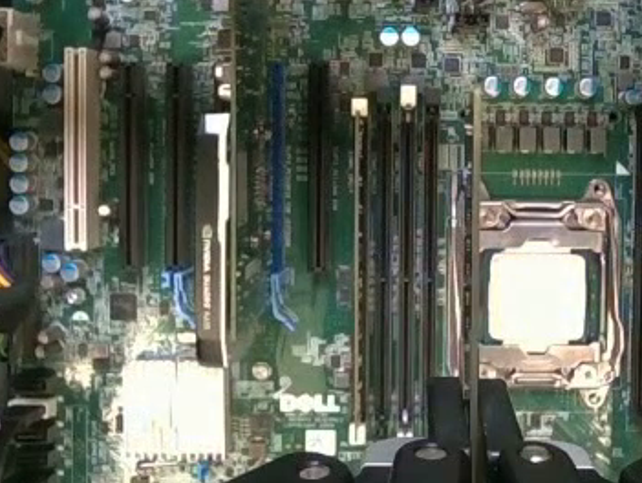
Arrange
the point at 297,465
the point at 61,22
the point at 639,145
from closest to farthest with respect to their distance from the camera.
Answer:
the point at 297,465 < the point at 639,145 < the point at 61,22

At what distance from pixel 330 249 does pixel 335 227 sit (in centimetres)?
1.0

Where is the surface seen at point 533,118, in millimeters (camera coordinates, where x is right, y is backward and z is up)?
(94, -308, 54)

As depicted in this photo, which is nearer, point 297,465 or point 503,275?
point 297,465

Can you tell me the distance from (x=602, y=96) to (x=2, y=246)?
26.1cm

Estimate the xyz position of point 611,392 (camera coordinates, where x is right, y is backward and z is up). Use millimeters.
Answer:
(131, -317, -68)

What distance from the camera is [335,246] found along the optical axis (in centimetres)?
32.4

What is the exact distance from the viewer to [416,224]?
0.316 m

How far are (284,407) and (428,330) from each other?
74 mm

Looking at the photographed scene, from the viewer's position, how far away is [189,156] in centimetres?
32.1

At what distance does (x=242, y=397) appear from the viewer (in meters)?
0.336

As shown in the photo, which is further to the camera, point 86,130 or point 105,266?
point 105,266

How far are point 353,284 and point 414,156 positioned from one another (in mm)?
63

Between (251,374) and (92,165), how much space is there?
115 millimetres

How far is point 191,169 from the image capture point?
0.322 meters

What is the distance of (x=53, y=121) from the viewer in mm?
327

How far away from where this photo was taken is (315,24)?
314mm

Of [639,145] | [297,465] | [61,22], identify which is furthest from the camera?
[61,22]

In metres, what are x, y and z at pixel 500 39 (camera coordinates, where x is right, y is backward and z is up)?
(0.079, -0.305, 0.089)

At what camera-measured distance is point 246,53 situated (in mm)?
259

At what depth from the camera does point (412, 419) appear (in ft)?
1.062

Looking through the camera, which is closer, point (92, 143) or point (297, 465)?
point (297, 465)

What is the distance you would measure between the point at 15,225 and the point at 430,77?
195mm
